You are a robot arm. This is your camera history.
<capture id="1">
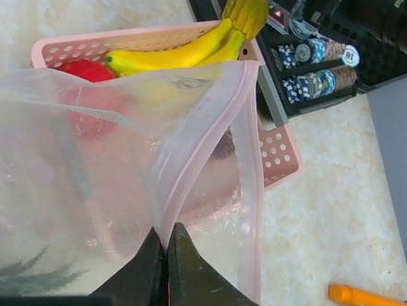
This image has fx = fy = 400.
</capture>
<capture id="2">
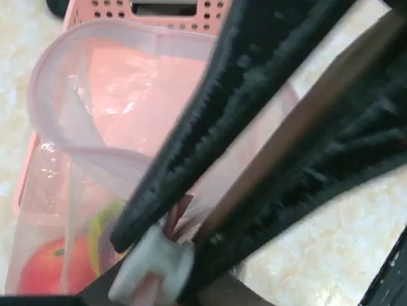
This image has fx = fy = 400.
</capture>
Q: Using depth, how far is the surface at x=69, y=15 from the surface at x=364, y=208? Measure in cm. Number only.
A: 37.8
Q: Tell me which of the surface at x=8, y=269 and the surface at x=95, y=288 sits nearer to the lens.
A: surface at x=95, y=288
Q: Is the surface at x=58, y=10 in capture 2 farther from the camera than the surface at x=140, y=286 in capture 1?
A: yes
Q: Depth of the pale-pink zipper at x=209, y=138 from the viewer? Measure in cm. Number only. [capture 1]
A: 15.1
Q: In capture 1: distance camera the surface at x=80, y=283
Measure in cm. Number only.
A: 31.2
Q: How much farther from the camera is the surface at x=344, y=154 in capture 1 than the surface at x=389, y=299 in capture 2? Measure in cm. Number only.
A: 36.8
